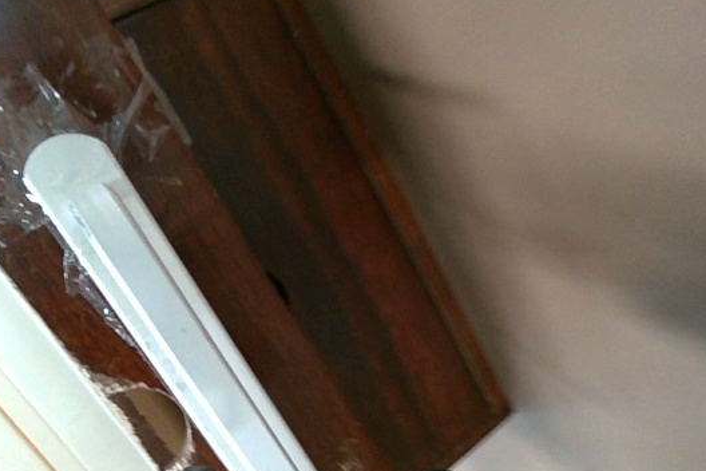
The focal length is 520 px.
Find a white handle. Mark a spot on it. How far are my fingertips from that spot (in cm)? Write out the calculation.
Where the fingertips would meet: pixel (311, 461), depth: about 16.3 cm
White handle: pixel (179, 348), depth: about 19.6 cm
Ahead = object depth - fingertip depth = 19.6 - 16.3 = 3.3 cm
Right of the fingertips: about -5.2 cm
Down from the fingertips: about -3.2 cm
Total distance = sqrt(ahead^2 + right^2 + down^2) = sqrt(3.3^2 + (-5.2)^2 + (-3.2)^2) = 6.9 cm
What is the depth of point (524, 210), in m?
0.250
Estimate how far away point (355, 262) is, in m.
0.337
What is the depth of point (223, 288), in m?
0.223
